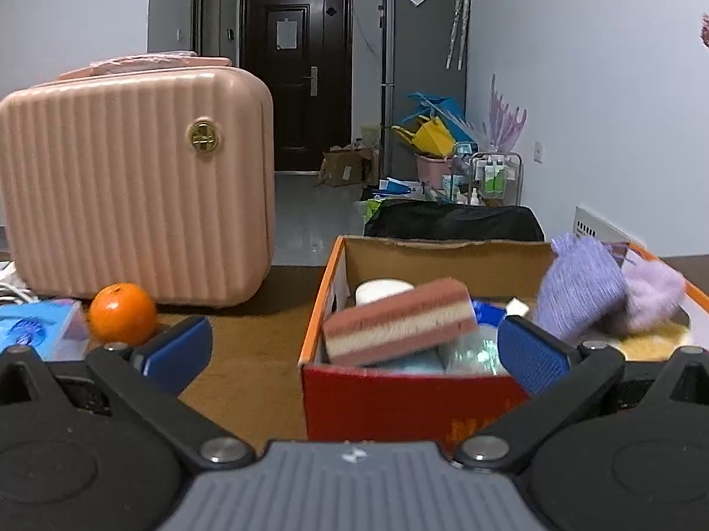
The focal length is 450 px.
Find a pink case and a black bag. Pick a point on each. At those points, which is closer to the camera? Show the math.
Pink case: at (140, 174), depth ≈ 37.4 cm
Black bag: at (423, 220), depth ≈ 122.0 cm
Depths: 37.4 < 122.0
Closer to the camera: pink case
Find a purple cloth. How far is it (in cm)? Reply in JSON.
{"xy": [583, 285], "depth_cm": 27.9}
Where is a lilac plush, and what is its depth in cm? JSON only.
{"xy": [657, 288], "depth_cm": 25.9}
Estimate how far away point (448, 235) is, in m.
1.21
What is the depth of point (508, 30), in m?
2.04
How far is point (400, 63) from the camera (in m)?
2.82
